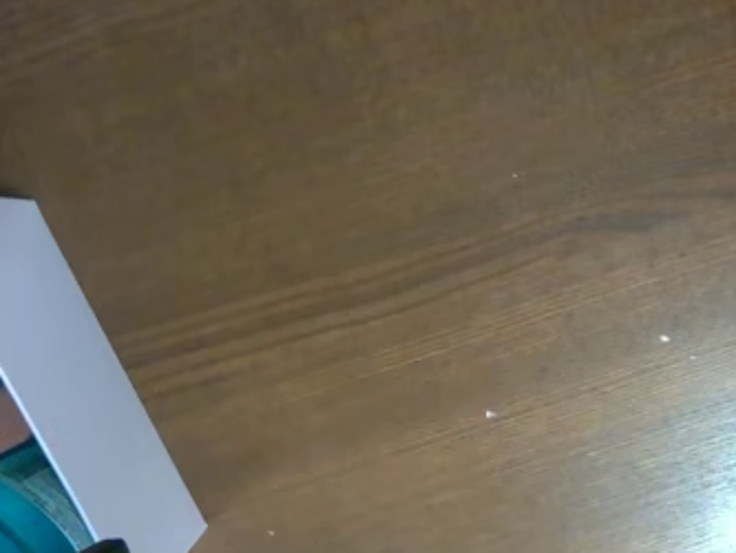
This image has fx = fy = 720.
Question: distance from camera to the surface at <416, 160> (m)?
Answer: 0.370 m

Question: Which is further off, the surface at <7, 540> or the surface at <414, 255>?
Answer: the surface at <414, 255>

Question: The surface at <326, 82> is how far from the camera (m)?
Answer: 0.373 m

Question: Depth estimate for the surface at <348, 1>, please. Give it in m.
Answer: 0.369 m

